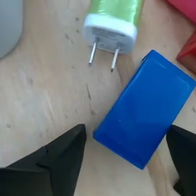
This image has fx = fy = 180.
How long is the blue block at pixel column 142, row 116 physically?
5.7 centimetres
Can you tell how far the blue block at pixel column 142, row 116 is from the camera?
9.3 centimetres
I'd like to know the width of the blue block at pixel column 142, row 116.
3.2 centimetres
